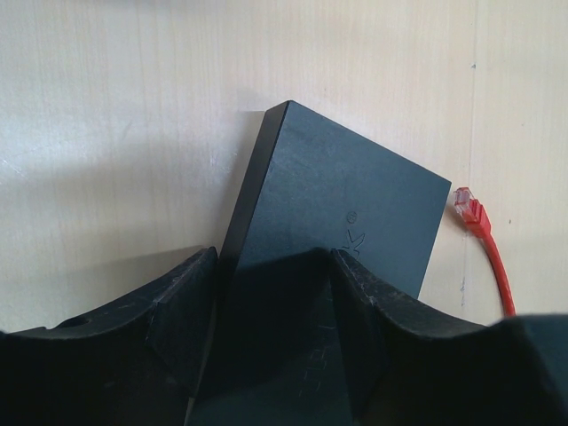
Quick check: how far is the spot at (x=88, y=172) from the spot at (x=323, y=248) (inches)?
~3.8in
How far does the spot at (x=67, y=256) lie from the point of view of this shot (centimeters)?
~12.8cm
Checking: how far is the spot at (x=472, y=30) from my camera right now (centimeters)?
~20.5cm
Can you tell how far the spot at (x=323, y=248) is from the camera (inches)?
~5.7in
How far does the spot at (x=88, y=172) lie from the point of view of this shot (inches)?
~5.1in
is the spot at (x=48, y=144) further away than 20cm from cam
no
